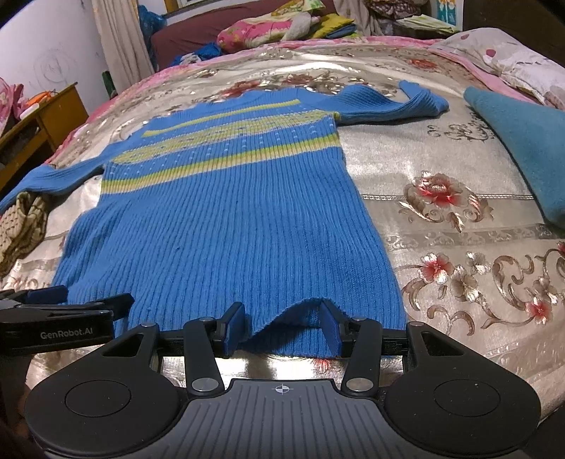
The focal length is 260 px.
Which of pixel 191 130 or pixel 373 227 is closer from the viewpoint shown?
pixel 373 227

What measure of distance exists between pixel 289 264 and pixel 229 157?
0.168 meters

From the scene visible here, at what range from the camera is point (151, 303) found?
18.1 centimetres

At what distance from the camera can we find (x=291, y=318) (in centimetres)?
16.0

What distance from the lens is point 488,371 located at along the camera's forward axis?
4.9 centimetres

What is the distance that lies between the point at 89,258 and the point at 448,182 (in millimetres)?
402

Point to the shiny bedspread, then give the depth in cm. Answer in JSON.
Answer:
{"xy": [441, 226], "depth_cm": 19.9}

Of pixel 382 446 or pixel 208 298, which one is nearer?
pixel 382 446

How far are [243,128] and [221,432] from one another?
0.353 m

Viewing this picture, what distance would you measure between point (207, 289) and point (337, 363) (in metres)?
0.104

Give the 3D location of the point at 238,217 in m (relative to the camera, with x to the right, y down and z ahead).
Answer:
(-0.040, -0.024, 0.230)

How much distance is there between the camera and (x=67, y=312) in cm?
10.4

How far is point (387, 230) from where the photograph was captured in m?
0.205

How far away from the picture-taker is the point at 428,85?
443mm

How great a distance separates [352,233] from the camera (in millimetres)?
196

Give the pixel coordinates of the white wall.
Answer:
(46, 46)

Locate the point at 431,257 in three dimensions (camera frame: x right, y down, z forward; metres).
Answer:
(0.115, 0.010, 0.182)

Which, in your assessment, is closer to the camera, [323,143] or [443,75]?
[323,143]

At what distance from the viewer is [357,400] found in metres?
0.050

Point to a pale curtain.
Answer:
[119,42]
